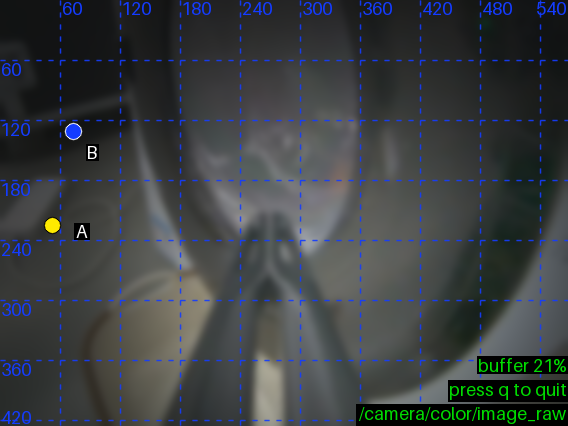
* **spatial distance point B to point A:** 60.0 centimeters
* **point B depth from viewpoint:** 120.5 centimeters
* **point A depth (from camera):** 79.2 centimeters
